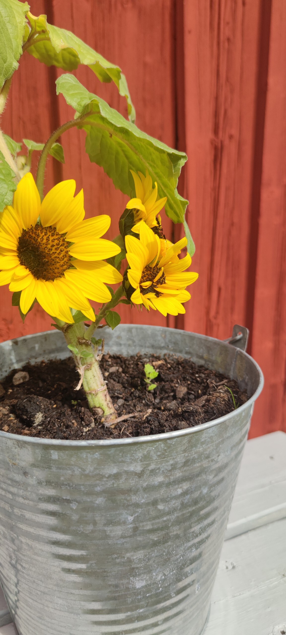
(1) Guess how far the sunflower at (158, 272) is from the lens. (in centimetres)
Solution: 42.2
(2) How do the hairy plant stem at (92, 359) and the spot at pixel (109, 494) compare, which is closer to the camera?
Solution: spot at pixel (109, 494)
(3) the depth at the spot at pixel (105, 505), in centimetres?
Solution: 37.9
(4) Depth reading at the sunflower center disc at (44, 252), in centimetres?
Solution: 36.5
